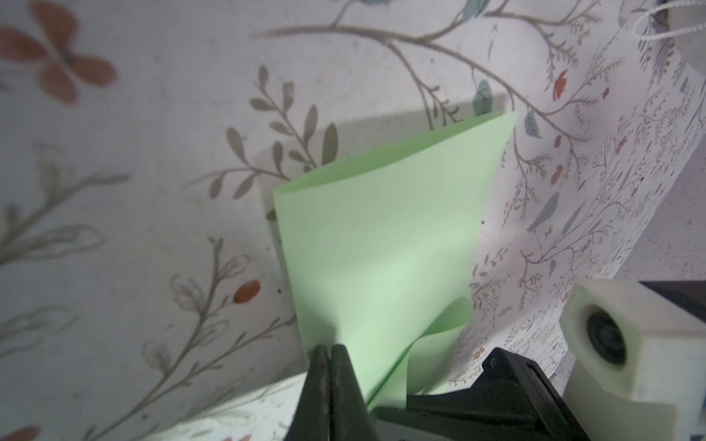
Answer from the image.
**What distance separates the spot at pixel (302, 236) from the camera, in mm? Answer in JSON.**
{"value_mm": 71}

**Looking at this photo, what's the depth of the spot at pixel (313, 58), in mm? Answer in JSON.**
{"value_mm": 55}

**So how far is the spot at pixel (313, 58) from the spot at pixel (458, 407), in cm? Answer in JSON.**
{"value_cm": 15.6}

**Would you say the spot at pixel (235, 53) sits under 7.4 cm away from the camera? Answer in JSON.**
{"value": true}

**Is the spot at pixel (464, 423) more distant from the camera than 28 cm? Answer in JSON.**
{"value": false}

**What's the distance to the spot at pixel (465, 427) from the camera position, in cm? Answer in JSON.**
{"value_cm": 11.6}

